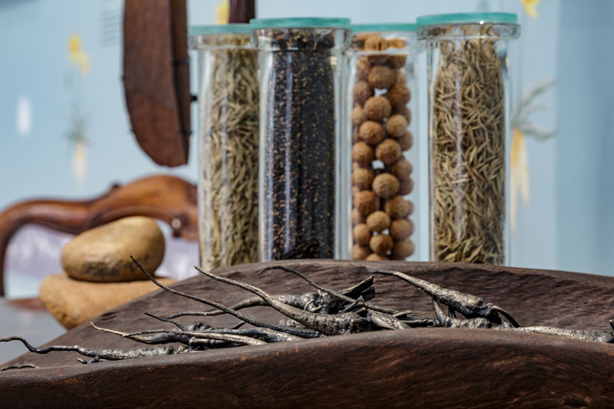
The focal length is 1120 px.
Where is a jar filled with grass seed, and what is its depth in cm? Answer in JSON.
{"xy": [468, 135], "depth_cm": 65.5}
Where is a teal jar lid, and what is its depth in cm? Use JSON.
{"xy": [467, 18], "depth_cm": 65.9}
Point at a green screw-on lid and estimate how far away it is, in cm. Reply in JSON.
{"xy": [299, 22], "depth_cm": 67.6}
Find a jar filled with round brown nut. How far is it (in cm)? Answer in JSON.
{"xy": [381, 143], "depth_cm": 68.4}
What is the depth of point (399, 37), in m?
0.70
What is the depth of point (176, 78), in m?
0.87
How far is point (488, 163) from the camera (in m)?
0.65
